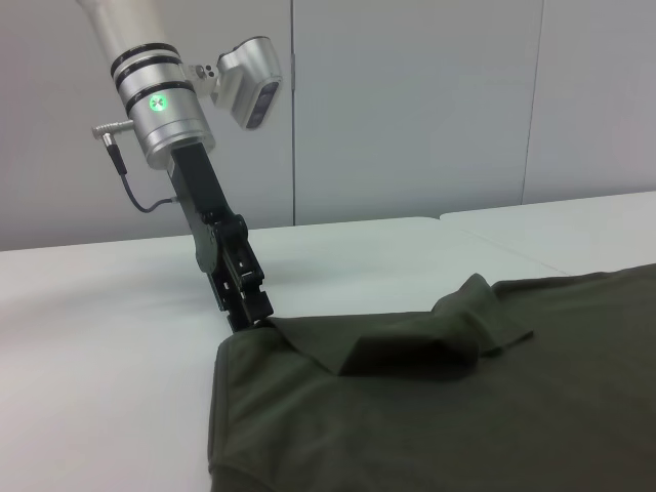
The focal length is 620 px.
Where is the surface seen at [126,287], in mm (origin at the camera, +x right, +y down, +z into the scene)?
(-203, 39, 612)

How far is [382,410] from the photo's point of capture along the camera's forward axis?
392mm

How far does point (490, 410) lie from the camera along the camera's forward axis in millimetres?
396

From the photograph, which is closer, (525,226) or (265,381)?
(265,381)

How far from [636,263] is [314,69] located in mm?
468

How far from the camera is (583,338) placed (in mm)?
504

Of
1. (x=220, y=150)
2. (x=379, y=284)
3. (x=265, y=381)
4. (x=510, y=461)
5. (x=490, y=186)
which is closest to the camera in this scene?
(x=510, y=461)

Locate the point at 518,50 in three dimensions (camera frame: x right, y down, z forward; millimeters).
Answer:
(273, -293, 931)

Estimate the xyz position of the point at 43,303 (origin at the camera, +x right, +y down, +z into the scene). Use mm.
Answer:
(-264, 51, 570)

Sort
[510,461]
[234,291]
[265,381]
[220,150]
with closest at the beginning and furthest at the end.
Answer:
1. [510,461]
2. [265,381]
3. [234,291]
4. [220,150]

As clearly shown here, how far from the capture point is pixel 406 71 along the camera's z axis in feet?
2.896

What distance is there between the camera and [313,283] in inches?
24.82

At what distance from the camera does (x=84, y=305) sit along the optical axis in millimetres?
566

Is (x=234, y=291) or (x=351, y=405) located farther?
(x=234, y=291)

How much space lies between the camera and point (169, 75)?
0.498m

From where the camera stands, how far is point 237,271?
48.8 centimetres

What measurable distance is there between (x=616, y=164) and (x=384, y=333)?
0.782 meters

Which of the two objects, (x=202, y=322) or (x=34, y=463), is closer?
(x=34, y=463)

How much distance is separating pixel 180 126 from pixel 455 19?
1.768ft

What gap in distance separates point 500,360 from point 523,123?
0.602 meters

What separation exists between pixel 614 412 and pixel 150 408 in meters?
0.297

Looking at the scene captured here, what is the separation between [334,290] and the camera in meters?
0.612

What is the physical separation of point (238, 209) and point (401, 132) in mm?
262
